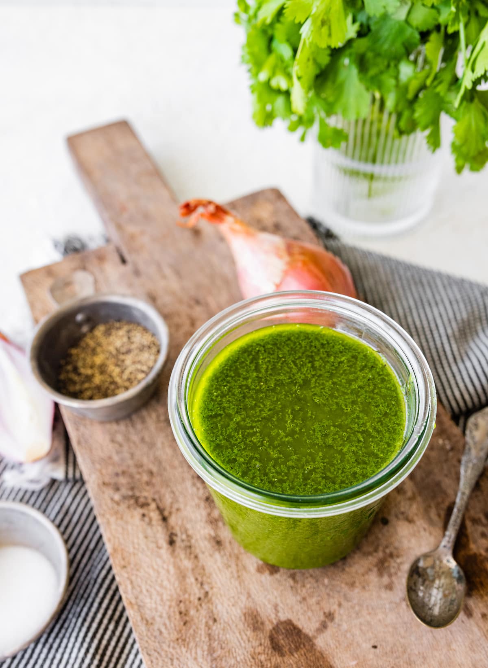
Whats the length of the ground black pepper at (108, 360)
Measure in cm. 5.3 centimeters
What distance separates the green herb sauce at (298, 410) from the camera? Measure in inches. 14.6 inches
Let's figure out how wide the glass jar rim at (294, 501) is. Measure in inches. 3.9 inches
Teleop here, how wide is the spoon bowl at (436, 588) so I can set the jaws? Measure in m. 0.032 meters
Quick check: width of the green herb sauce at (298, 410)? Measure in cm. 8.2 centimeters
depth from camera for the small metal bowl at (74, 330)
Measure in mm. 475 millimeters
